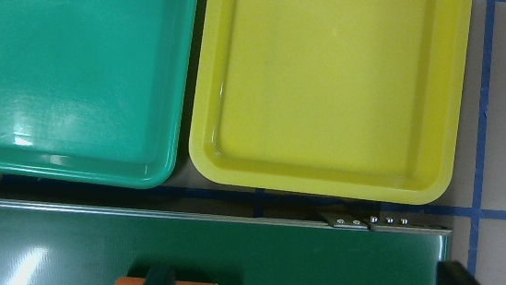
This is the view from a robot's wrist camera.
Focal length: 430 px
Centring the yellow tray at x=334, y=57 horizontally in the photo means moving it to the left.
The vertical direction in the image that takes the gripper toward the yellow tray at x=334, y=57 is up.
